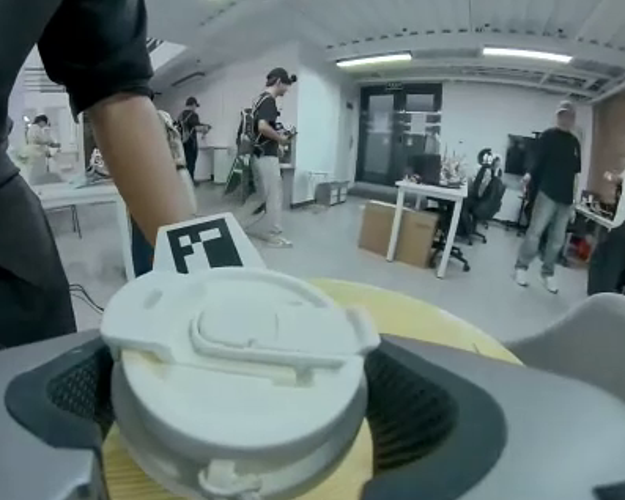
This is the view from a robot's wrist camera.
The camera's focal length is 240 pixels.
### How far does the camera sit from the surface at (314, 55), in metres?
3.481

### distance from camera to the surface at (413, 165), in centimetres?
235.9

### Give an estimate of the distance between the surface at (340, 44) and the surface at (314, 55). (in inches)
20.6

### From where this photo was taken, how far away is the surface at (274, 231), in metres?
2.807

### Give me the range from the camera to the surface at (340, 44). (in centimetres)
340.6

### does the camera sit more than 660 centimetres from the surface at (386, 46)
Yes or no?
no

